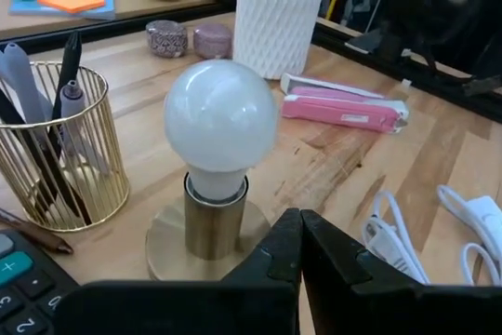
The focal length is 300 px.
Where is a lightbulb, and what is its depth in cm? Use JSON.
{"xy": [221, 111], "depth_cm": 14.0}
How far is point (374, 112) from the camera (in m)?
0.39
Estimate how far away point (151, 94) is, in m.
0.39
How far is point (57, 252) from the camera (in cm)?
21.7
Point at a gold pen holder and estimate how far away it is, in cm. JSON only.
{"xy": [71, 189], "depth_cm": 20.8}
